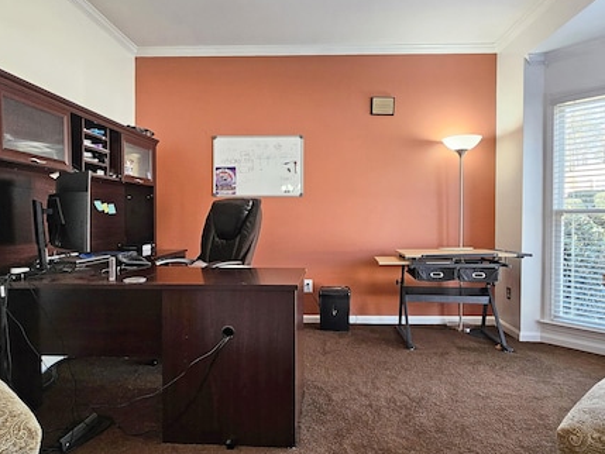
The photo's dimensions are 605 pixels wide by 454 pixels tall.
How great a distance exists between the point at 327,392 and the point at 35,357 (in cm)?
163

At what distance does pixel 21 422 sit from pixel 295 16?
2964mm

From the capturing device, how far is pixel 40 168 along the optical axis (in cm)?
208

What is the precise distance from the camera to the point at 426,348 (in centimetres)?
277

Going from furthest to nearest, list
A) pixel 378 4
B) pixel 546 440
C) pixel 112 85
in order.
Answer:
pixel 112 85 > pixel 378 4 > pixel 546 440

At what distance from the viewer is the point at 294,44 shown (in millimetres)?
3230

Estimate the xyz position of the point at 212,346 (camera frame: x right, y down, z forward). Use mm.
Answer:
(-407, 537, 1608)

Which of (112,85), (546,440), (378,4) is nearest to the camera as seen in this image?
(546,440)

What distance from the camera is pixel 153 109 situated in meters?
3.41

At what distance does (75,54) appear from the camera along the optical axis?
2.61 m

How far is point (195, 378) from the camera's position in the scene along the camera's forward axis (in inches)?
63.9

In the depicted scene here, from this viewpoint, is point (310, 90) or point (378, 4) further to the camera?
point (310, 90)

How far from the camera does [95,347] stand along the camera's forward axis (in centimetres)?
180

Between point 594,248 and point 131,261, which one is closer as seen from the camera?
point 131,261

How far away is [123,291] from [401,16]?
9.22ft

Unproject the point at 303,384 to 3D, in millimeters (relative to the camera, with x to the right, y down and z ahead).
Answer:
(12, 969, 2186)

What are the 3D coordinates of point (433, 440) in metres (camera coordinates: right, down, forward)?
(0.63, 1.03, 1.69)

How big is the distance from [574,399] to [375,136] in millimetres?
2443

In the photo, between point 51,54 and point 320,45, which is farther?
point 320,45

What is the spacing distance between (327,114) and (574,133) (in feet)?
6.73

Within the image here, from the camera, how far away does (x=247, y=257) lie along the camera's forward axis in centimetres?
242

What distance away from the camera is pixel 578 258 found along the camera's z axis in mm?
2710

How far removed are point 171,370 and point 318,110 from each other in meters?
2.56
